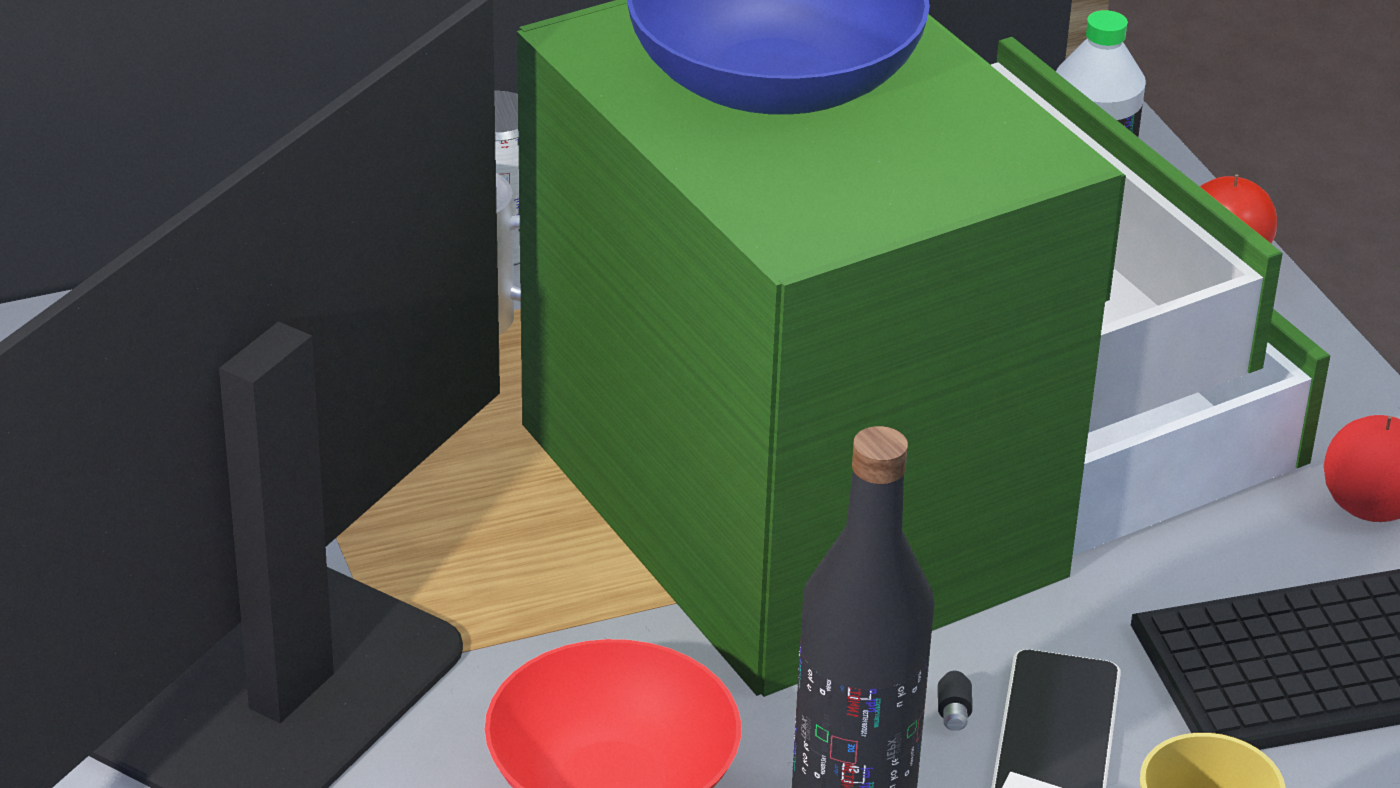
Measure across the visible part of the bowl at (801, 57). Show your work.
Actual span ≈ 15.8 cm
Edges: (650, 57), (908, 57)
Apparent span = 908 - 650 = 258 px
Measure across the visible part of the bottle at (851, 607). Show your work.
Actual span ≈ 7.4 cm
Edges: (803, 604), (933, 613)
Apparent span = √((933 - 803)² + (613 - 604)²) = 130 px
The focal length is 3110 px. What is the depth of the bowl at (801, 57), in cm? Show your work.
Depth = focal length · actual span / apparent span = 3110 · 15.8 / 258 = 190.5 cm
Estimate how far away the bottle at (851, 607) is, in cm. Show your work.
Depth = focal length · actual span / apparent span = 3110 · 7.4 / 130 = 177.0 cm
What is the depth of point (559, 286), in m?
2.083
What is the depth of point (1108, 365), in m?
2.016
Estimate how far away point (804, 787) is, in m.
1.864
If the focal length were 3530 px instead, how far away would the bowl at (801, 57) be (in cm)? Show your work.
Depth = focal length · actual span / apparent span = 3530 · 15.8 / 258 = 216.2 cm
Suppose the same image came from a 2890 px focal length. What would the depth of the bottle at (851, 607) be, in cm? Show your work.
Depth = focal length · actual span / apparent span = 2890 · 7.4 / 130 = 164.5 cm
